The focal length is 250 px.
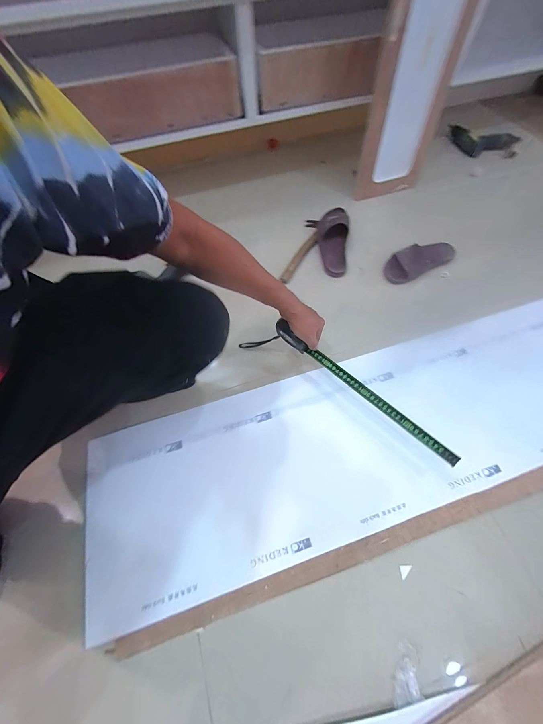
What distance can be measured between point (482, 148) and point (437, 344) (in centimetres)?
97.1

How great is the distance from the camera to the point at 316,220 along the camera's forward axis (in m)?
0.847

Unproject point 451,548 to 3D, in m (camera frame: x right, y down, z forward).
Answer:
(0.350, 0.362, 0.491)

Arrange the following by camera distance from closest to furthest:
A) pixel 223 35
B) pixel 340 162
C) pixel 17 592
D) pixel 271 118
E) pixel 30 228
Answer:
pixel 30 228 → pixel 17 592 → pixel 223 35 → pixel 271 118 → pixel 340 162

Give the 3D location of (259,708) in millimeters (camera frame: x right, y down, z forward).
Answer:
(-19, 541, 395)

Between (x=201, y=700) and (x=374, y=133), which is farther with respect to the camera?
(x=374, y=133)

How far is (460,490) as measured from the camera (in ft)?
1.681

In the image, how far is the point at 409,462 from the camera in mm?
534

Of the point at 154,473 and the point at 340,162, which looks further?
the point at 340,162

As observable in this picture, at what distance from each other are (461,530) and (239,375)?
566mm

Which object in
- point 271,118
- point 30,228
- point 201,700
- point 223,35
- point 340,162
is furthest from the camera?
point 340,162

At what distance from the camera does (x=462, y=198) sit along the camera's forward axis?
1034 millimetres

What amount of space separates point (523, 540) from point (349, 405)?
39.9 centimetres

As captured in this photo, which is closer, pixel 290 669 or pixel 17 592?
pixel 290 669

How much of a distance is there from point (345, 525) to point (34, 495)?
2.116ft

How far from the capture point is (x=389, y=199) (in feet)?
3.092

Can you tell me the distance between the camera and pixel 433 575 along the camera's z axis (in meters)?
0.473

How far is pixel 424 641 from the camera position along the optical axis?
16.66 inches

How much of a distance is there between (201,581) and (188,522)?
0.100 m

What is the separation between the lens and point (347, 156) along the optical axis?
42.44 inches

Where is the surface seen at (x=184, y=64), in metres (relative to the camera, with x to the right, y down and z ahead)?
(-0.226, -0.777, 0.660)

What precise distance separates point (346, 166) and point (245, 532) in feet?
4.552

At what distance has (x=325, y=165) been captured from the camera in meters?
1.080
